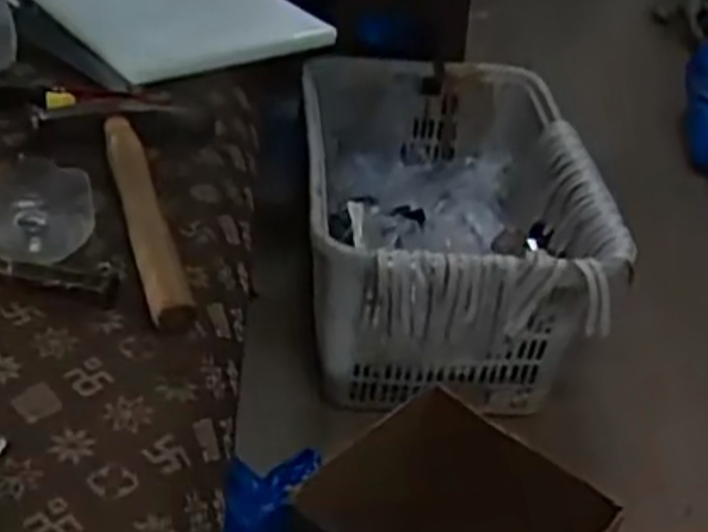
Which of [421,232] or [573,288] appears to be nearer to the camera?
[573,288]

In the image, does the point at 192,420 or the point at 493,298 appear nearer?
the point at 192,420

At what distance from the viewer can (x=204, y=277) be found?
1.881 ft

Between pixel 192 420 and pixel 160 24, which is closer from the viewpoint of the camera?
pixel 192 420

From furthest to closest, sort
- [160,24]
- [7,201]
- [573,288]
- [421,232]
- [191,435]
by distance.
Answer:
[421,232] > [573,288] > [160,24] > [7,201] > [191,435]

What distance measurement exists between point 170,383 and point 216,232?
0.494 ft

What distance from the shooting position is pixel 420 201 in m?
1.708

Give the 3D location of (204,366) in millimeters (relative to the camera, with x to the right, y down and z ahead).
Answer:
(-81, 54, 519)

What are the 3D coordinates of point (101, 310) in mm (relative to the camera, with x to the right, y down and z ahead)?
(-141, 25, 529)

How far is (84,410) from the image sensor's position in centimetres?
47.2

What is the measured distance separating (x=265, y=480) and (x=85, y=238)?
628mm

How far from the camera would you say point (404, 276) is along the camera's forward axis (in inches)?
52.68

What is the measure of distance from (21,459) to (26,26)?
17.46 inches

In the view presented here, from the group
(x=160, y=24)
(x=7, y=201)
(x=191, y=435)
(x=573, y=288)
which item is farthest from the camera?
(x=573, y=288)

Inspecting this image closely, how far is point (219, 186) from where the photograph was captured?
0.658 m

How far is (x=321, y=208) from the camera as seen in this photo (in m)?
1.415

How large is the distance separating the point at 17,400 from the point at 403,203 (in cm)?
125.2

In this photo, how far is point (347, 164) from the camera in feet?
5.716

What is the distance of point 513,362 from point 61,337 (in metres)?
1.064

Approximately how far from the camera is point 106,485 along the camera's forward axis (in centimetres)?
43.9

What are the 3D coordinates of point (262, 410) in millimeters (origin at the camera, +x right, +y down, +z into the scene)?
(-156, 245, 1629)

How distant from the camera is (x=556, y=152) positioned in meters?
1.649

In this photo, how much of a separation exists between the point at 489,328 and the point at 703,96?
45.58 inches
